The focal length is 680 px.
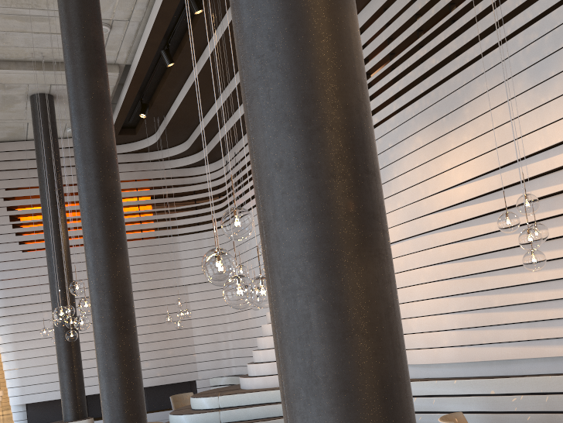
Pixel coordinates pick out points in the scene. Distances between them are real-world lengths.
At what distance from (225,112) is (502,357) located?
7124 mm

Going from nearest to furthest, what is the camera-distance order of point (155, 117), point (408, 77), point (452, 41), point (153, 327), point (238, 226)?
1. point (238, 226)
2. point (452, 41)
3. point (408, 77)
4. point (155, 117)
5. point (153, 327)

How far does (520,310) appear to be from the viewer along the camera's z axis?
21.4 ft

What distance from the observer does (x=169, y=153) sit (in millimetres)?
14497

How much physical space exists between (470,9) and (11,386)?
1137cm

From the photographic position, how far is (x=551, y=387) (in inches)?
250

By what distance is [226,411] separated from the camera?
8.87 metres

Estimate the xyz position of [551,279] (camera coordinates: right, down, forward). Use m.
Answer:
(2.47, 0.62, 6.14)

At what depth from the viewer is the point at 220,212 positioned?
46.3ft

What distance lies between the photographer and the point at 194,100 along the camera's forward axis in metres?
11.9

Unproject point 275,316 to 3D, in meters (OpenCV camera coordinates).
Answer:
(-0.02, 0.29, 1.90)

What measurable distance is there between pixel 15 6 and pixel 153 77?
2939 mm

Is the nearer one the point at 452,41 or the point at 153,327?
the point at 452,41

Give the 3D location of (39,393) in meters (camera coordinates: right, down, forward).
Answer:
(-4.89, 3.67, 13.58)

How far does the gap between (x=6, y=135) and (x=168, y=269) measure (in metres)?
4.06

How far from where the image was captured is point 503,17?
6194 mm

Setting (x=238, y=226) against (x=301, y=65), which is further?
(x=238, y=226)

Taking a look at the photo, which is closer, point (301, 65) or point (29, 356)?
point (301, 65)

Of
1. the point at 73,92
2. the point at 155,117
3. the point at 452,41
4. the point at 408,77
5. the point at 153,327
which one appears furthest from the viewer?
the point at 153,327

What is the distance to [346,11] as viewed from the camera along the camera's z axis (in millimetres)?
2001

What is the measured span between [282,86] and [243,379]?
8.25 metres

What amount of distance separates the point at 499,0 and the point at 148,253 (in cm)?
962

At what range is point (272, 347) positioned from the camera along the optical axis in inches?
378
